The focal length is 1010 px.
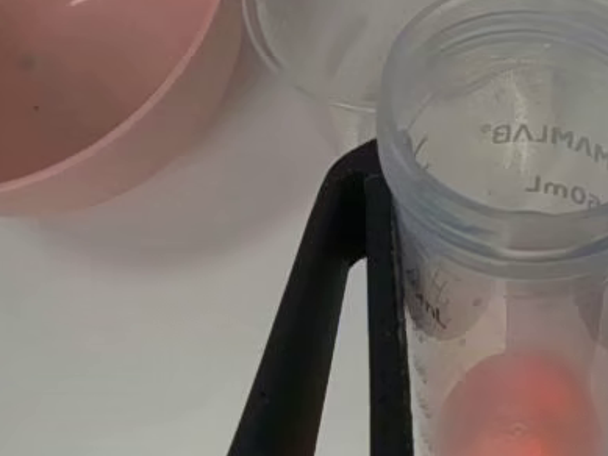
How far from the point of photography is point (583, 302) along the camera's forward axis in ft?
0.346

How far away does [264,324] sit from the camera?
1.149ft

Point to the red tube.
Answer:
(519, 314)

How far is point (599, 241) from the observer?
99 millimetres

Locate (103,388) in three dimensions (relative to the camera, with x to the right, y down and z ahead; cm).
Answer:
(-6.7, 5.5, 35.9)

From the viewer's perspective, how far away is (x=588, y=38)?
0.112 metres

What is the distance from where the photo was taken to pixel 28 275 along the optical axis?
1.259ft

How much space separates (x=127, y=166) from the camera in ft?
1.042

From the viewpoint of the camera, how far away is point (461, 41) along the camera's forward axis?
0.116 metres

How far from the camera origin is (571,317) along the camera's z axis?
10.7 centimetres

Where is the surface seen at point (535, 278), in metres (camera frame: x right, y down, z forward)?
(0.024, 0.005, 0.103)
